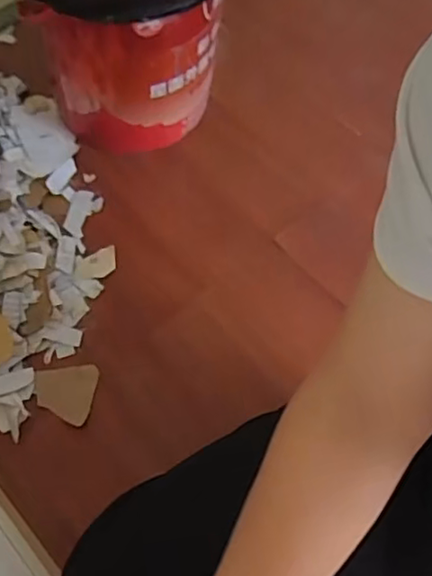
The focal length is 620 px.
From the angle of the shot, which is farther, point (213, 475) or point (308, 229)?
point (308, 229)

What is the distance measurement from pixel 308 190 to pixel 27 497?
618mm

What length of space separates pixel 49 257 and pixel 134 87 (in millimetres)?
272

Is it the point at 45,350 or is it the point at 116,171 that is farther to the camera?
the point at 116,171

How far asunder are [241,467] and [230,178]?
540 millimetres

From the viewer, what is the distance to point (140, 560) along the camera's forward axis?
55.0 centimetres

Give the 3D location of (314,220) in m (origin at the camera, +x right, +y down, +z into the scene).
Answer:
(0.148, -0.103, 0.981)

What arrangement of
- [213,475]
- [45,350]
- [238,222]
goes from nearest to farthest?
[213,475] → [45,350] → [238,222]

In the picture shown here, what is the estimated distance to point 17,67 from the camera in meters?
1.157

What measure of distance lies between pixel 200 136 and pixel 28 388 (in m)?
0.498

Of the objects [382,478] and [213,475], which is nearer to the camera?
[382,478]

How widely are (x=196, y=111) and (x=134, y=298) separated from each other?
12.89 inches

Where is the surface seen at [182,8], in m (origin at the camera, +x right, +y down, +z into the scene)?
(-0.045, -0.353, 0.799)

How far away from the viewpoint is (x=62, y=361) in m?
0.852

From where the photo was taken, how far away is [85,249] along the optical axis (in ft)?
3.070

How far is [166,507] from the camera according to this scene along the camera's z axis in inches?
22.40

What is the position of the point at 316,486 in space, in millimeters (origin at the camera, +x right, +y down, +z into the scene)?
(69, 139, 438)

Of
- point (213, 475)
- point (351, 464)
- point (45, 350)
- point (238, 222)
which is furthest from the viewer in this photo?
point (238, 222)

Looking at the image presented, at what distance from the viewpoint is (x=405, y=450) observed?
433mm

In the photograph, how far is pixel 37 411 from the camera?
806 mm

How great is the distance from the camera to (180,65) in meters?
0.895

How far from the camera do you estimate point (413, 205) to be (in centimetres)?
30.6

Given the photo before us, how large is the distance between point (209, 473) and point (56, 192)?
1.853 ft
